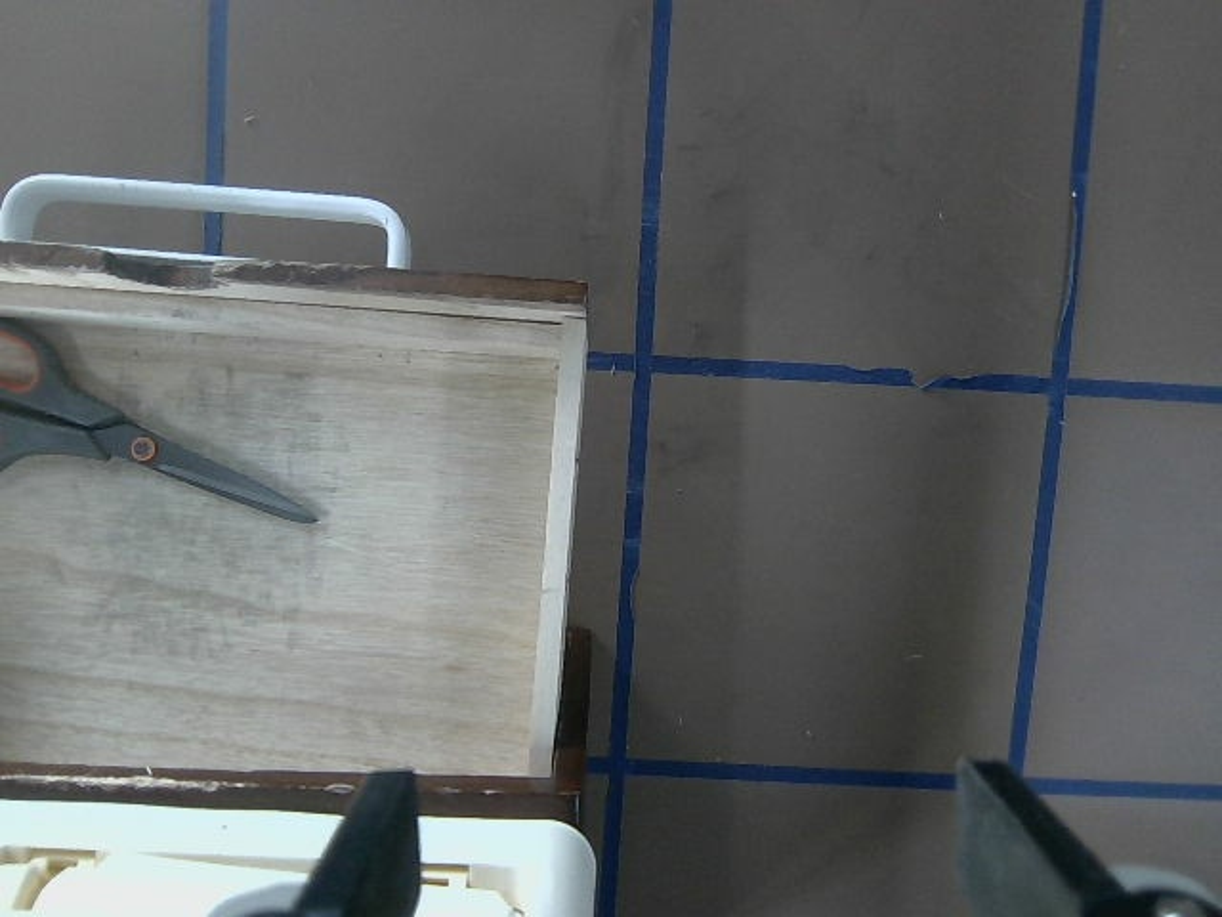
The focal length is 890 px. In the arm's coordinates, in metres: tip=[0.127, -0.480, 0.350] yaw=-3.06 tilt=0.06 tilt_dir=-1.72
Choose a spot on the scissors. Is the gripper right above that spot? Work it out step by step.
Scissors: at (48, 419)
Where the gripper would land: (633, 536)
Gap right in the image ≈ -0.257 m
Gap up in the image ≈ 0.073 m
Image right, in the arm's axes = (cos(yaw), sin(yaw)) = (cos(-3.06), sin(-3.06)) = (-0.997, -0.082)
Image up, in the arm's axes = (-sin(yaw), cos(yaw)) = (0.082, -0.997)
Move = gap right × image right + gap up × image up = -0.257 × (-0.997, -0.082) + 0.073 × (0.082, -0.997) = (0.262, -0.052) m
Goal = tip + move = (0.127, -0.480) + (0.262, -0.052) = (0.389, -0.532) m
Distance to move = √(0.262² + (-0.052)²) = 0.267 m
Lined up (within 0.02 m)? 0.267 ≥ 0.02, so no
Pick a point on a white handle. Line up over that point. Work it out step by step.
White handle: at (31, 191)
Where the gripper would land: (633, 536)
Gap right in the image ≈ -0.243 m
Gap up in the image ≈ 0.164 m
Image right, in the arm's axes = (cos(yaw), sin(yaw)) = (cos(-3.06), sin(-3.06)) = (-0.997, -0.082)
Image up, in the arm's axes = (-sin(yaw), cos(yaw)) = (0.082, -0.997)
Move = gap right × image right + gap up × image up = -0.243 × (-0.997, -0.082) + 0.164 × (0.082, -0.997) = (0.256, -0.144) m
Goal = tip + move = (0.127, -0.480) + (0.256, -0.144) = (0.383, -0.624) m
Distance to move = √(0.256² + (-0.144)²) = 0.294 m
Lined up already (within 0.02 m)? 0.294 ≥ 0.02, so no
